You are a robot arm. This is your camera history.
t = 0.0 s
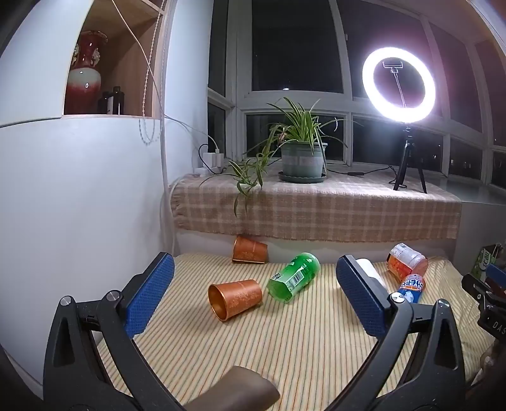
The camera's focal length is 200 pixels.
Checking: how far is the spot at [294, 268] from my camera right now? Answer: approx. 37.6 centimeters
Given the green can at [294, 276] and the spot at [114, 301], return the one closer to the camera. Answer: the spot at [114, 301]
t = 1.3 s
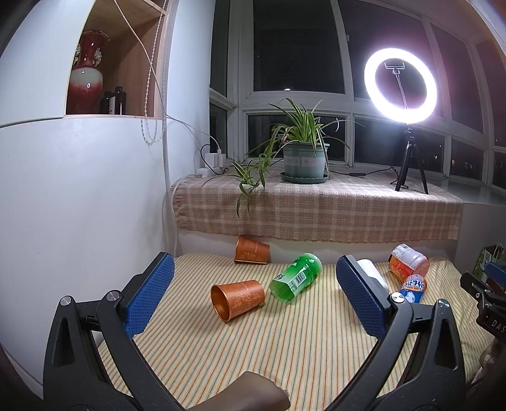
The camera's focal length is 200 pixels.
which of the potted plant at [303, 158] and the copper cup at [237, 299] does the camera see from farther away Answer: the potted plant
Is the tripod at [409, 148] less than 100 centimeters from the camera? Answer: yes
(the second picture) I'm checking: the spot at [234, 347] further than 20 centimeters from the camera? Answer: yes
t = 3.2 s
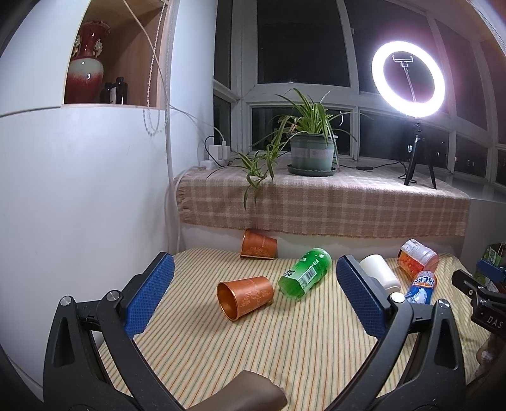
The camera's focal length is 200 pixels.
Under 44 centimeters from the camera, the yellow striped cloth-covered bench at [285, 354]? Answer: yes
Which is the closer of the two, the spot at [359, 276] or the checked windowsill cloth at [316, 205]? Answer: the spot at [359, 276]
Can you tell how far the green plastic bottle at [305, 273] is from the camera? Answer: approx. 33.7 centimeters
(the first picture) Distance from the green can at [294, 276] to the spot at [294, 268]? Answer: approx. 2.5 centimeters
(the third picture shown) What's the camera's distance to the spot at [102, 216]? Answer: approx. 29.5 centimeters
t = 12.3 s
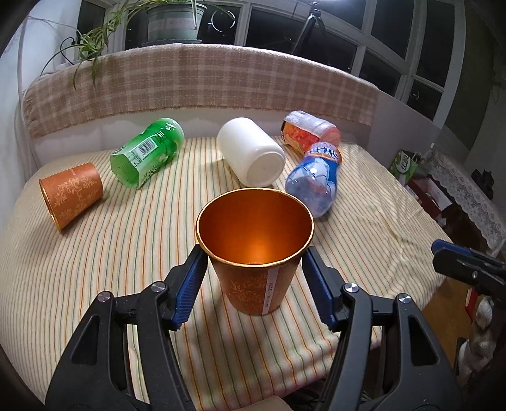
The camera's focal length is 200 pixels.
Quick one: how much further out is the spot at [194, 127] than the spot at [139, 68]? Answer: approx. 12.6 centimeters
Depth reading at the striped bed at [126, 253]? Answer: approx. 16.6 centimeters
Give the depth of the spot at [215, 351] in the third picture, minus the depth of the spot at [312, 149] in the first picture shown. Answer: -27.5 centimeters
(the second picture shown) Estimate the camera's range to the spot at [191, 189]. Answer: approx. 52.1 centimeters
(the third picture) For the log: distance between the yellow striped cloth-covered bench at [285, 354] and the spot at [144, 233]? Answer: approx. 40.5 centimeters
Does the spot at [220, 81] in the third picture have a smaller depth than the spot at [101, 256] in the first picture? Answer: no
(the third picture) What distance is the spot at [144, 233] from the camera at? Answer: approx. 42.4 centimeters
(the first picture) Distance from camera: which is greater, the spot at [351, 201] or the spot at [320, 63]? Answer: the spot at [320, 63]
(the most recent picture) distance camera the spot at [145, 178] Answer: approx. 23.9 centimeters
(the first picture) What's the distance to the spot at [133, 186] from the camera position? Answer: approx. 40.8 centimeters
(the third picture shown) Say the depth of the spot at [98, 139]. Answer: approx. 26.7 centimeters
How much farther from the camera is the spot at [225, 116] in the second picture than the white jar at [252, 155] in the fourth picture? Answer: 87.8 centimeters
